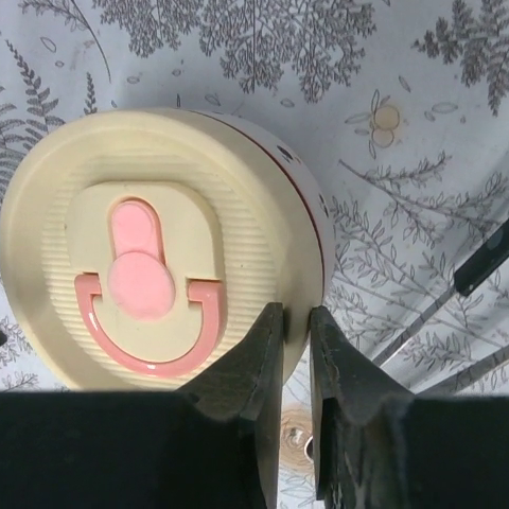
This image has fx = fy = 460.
Find the left/right offset of the cream-lidded bowl seen at <165, 227> relative to the tips of the gripper.
A. right by 0.042 m
B. left by 0.042 m
B.
What is the forward (approach-axis) distance from the jaw tips to the cream-lidded bowl seen at <165, 227>?
0.019 m
